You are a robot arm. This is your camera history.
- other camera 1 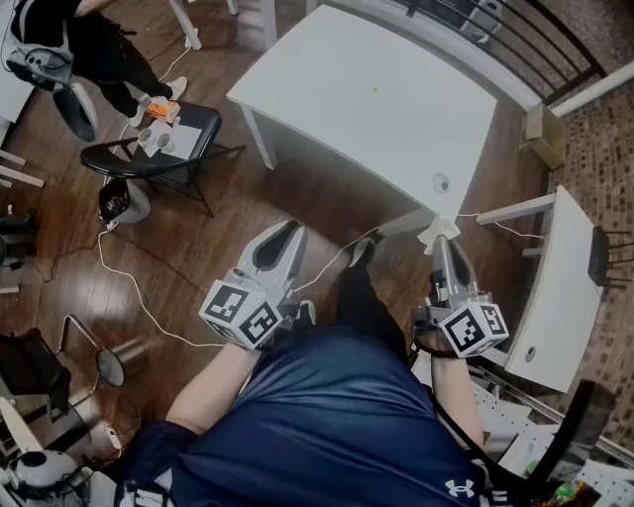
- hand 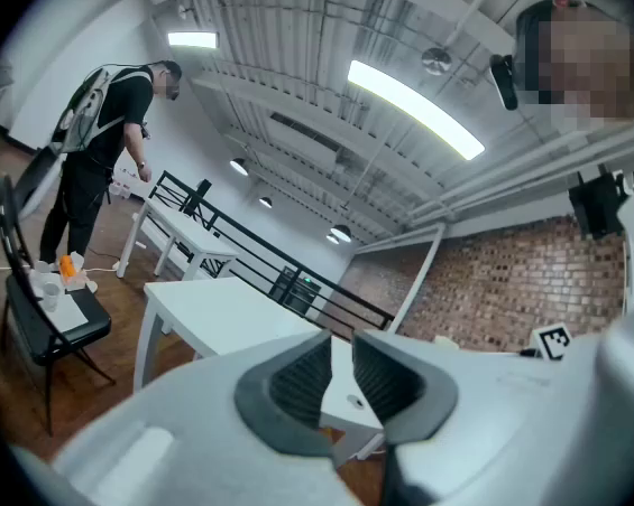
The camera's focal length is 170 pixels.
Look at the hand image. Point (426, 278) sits 2.0 m from the camera.
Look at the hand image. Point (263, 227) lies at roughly 5.0 m from the camera.
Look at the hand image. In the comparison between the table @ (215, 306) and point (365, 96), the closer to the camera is the table @ (215, 306).
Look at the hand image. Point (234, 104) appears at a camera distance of 2.6 m.
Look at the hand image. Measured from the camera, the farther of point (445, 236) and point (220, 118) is point (220, 118).
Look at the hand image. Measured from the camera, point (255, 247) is 5.3 m away.
